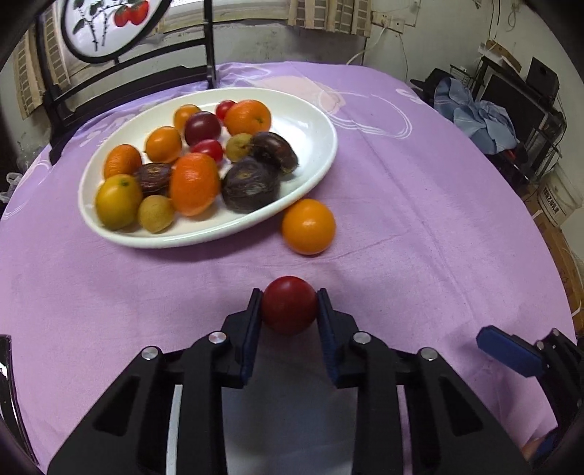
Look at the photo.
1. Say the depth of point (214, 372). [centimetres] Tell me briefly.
Depth: 6.4 cm.
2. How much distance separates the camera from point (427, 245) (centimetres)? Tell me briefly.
Maybe 16.4 cm.
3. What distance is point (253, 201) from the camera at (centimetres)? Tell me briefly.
Roughly 14.3 cm from the viewpoint.
